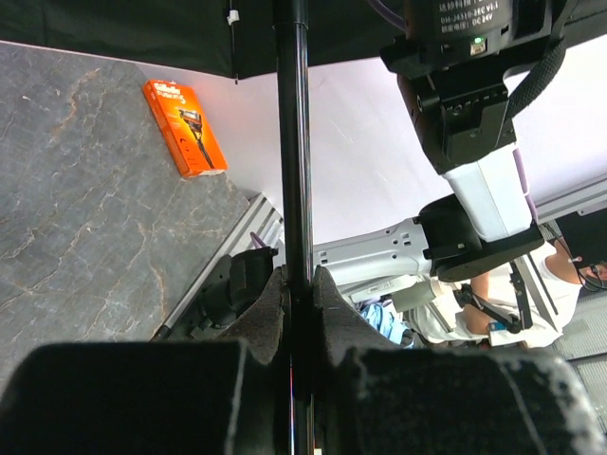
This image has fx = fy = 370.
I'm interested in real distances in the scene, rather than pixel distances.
Pixel x=480, y=327 is how far from pixel x=297, y=217? Answer in a sentence.
A straight line from pixel x=297, y=217 to pixel x=480, y=327 would be 147.4 centimeters long.

Pixel x=59, y=438 is how far from pixel x=532, y=235? Answer in a sentence.
A straight line from pixel x=532, y=235 to pixel x=59, y=438 would be 43.6 centimeters long.

Pixel x=566, y=373 is how far from pixel x=153, y=316? Answer in a sentence.
A straight line from pixel x=153, y=316 to pixel x=566, y=373 would be 52.0 centimeters long.

Compute the depth of pixel x=532, y=235 in camera coordinates. Tell me briefly.
Pixel x=532, y=235 sits 38.4 centimeters from the camera.

